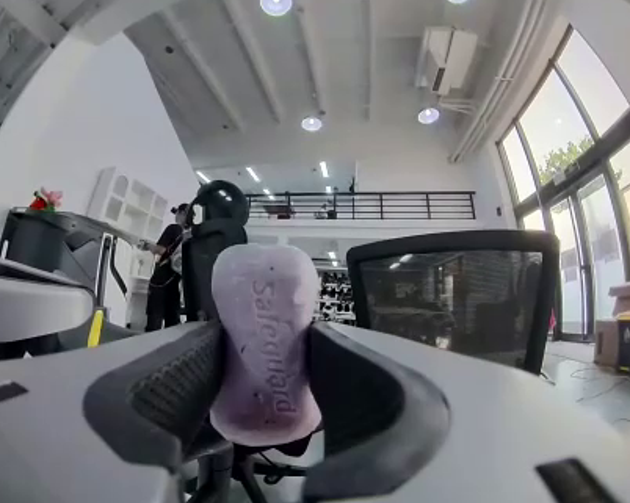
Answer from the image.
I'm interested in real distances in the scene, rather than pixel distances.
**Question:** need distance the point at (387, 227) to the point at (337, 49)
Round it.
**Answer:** about 4.0 m

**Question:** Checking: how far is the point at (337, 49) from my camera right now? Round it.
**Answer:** about 3.8 m

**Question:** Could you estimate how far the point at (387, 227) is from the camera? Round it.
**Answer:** about 5.4 m

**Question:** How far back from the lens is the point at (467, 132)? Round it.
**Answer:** about 4.6 m

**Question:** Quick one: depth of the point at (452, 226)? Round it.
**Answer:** about 5.3 m

